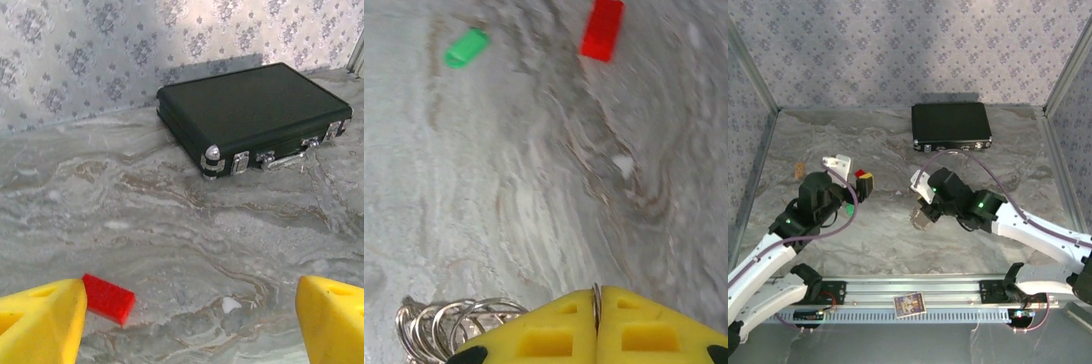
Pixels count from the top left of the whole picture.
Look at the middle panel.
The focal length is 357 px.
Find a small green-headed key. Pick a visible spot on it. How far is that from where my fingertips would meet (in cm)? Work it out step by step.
Where the fingertips would meet: pixel (596, 307), depth ~ 9.3 cm
Small green-headed key: pixel (467, 47), depth ~ 32.5 cm
Ahead = object depth - fingertip depth = 32.5 - 9.3 = 23.2 cm
Right of the fingertips ~ -11.6 cm
Down from the fingertips ~ -15.0 cm
Total distance = sqrt(ahead**2 + right**2 + down**2) = sqrt(23.2**2 + (-11.6)**2 + (-15.0)**2) = 30.0 cm
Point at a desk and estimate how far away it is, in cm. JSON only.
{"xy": [710, 181], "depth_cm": 32.4}
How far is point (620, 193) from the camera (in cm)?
30.5
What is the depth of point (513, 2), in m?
0.358
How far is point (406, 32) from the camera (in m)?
0.324
